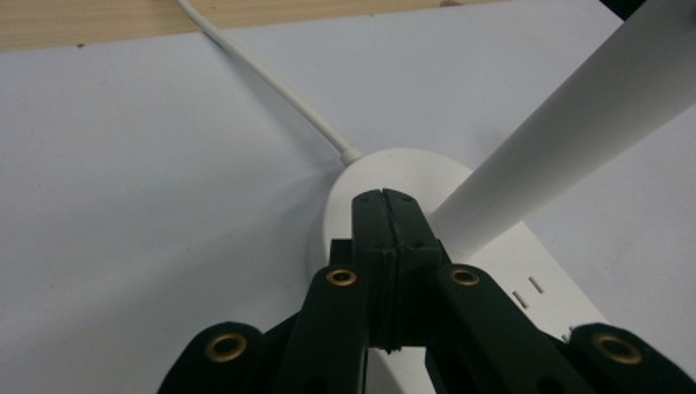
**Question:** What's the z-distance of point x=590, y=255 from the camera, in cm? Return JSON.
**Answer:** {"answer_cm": 21.7}

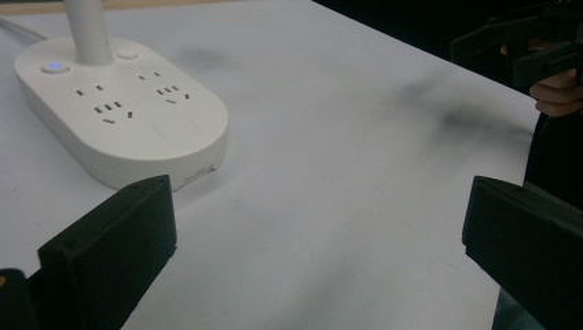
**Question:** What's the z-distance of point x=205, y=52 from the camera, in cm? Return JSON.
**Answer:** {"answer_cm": 35.1}

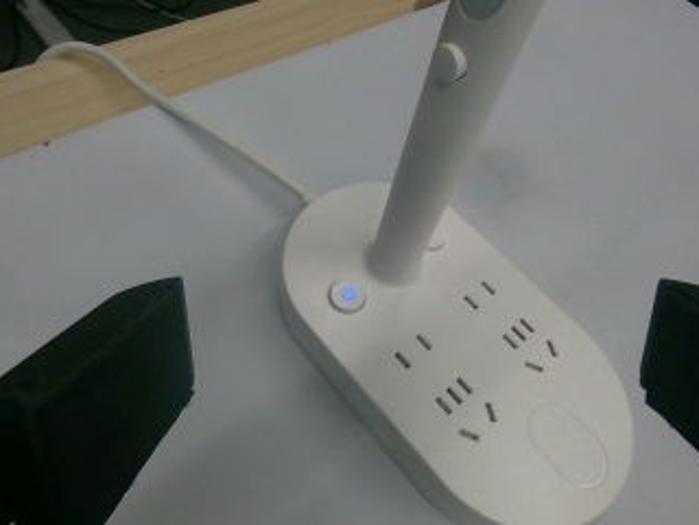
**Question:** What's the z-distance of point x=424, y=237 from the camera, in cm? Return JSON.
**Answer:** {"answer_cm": 18.4}

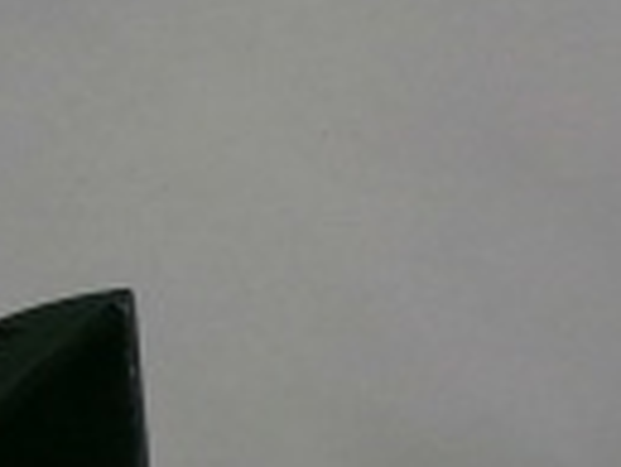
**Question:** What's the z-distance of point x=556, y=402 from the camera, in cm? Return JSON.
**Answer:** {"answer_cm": 17.1}

